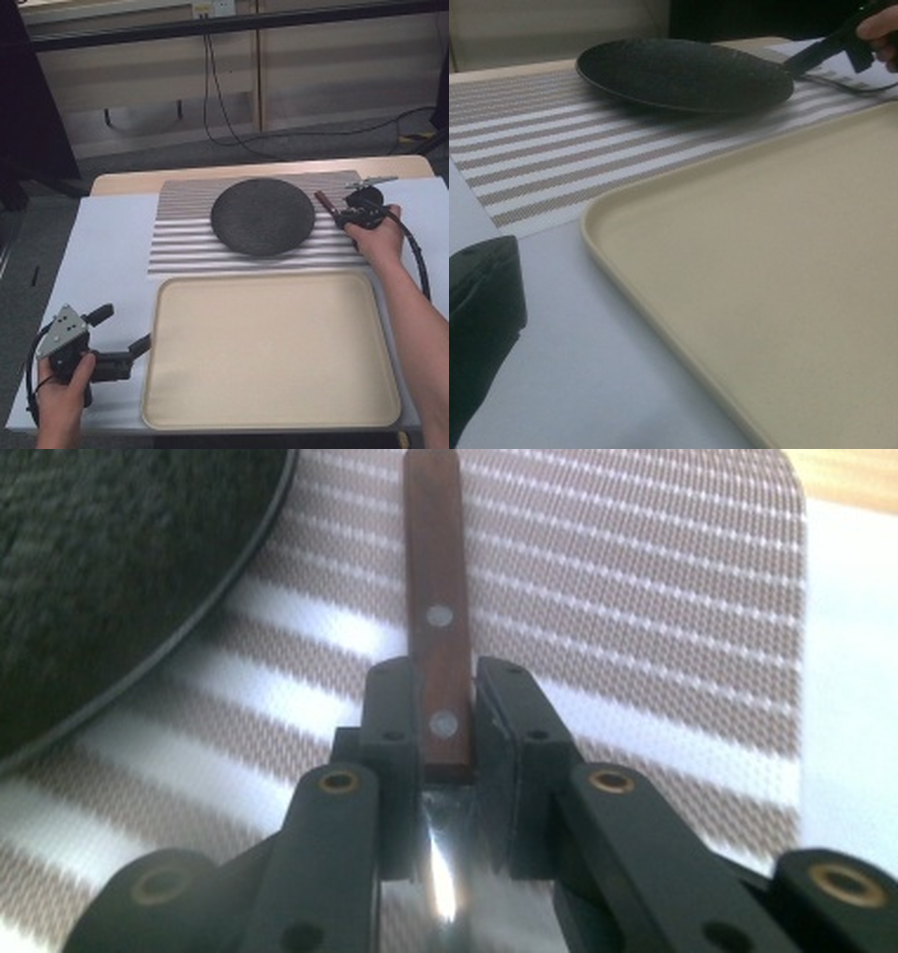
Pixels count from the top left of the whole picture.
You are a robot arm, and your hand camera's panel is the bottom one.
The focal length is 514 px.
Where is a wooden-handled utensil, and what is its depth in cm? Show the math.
Position in the image: (434, 588)
Opposite edges: (406, 612), (468, 609)
Span in pixels = √((468 - 406)² + (612 - 609)²) = 62 px
True span ≈ 1.2 cm
Distance from the camera = focal length × true span / span in pixels = 514 × 1.2 / 62 = 9.9 cm
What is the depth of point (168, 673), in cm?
12.1
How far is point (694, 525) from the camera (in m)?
0.14
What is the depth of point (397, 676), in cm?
8.9
